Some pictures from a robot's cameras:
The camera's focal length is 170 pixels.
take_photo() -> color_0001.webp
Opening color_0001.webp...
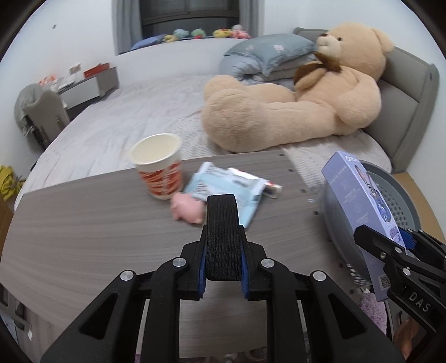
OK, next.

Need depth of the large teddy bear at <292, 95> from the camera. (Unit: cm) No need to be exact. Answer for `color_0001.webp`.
70
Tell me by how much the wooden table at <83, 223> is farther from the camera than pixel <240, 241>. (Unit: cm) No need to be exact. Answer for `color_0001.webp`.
12
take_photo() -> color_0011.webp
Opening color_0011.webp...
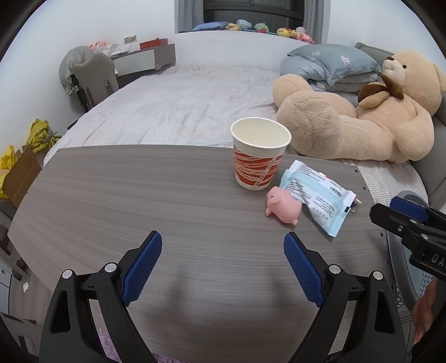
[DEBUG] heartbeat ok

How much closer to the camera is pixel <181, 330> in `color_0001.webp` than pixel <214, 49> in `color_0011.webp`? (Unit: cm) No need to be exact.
110
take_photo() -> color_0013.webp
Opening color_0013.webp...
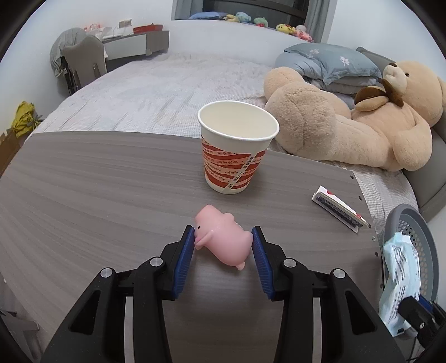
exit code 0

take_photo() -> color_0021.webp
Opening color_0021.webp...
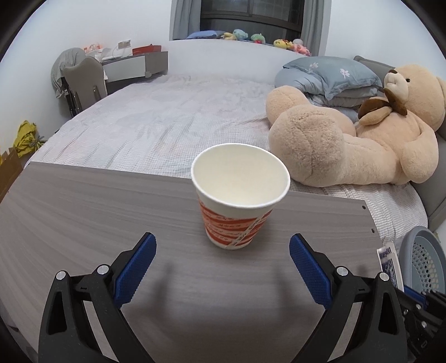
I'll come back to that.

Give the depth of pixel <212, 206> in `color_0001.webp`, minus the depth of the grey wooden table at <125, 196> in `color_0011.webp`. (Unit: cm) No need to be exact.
-11
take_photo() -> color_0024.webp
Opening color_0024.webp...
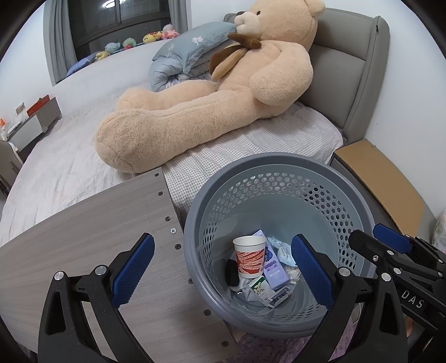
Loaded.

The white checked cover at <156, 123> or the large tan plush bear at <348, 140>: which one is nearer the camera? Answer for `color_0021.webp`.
large tan plush bear
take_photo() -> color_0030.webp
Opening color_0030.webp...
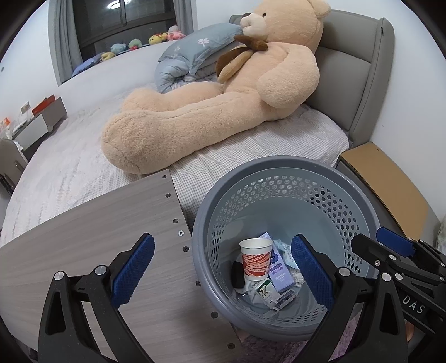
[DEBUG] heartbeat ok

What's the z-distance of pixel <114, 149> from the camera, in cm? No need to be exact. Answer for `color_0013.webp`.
21
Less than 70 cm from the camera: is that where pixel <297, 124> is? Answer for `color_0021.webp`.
yes
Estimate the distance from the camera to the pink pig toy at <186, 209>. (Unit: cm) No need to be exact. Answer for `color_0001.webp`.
21
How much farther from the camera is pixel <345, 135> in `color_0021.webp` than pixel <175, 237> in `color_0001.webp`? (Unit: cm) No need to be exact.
16
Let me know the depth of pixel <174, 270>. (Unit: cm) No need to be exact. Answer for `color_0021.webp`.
14
